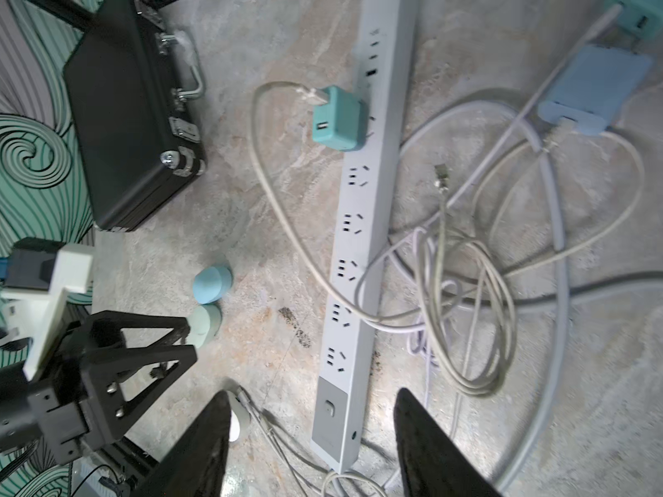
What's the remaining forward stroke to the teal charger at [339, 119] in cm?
18.9 cm
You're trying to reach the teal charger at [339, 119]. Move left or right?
Right
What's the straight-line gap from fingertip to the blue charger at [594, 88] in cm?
27.5 cm
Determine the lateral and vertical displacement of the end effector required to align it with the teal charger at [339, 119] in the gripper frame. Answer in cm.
Right by 2.5 cm; up by 7.2 cm
